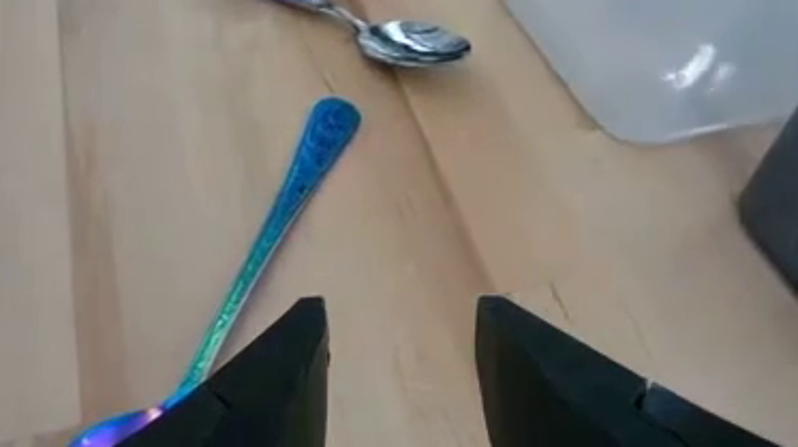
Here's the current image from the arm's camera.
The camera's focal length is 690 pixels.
What's the spacing between the jaw tips and the silver spoon at x=401, y=41 (centimetres)? Answer in a sentence.
Distance from the claw tips to the silver spoon at x=401, y=41 is estimated at 20.9 centimetres.
